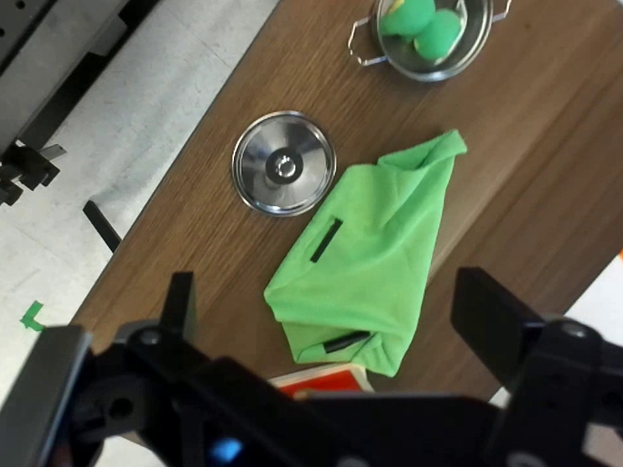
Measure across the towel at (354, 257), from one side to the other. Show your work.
Real span ≈ 22.5 cm
Edge pixels: (325, 361), (383, 156)
Apparent span = √((383 - 325)² + (361 - 156)²) = 213 px
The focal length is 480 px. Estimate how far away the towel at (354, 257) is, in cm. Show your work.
Depth = focal length · real span / apparent span = 480 · 22.5 / 213 = 50.7 cm
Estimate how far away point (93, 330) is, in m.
0.471
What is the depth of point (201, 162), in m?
0.439
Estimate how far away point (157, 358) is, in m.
0.109
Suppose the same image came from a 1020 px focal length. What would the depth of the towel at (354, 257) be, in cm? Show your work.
Depth = focal length · real span / apparent span = 1020 · 22.5 / 213 = 107.7 cm
